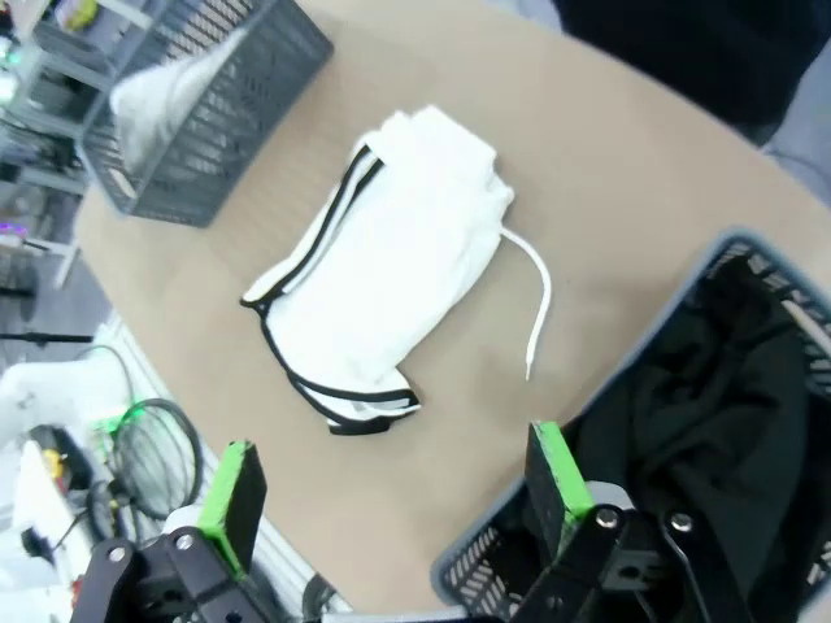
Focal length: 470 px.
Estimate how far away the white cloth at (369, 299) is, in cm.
42.1
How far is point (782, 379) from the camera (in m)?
0.199
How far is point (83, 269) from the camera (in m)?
1.968
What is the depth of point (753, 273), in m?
0.241
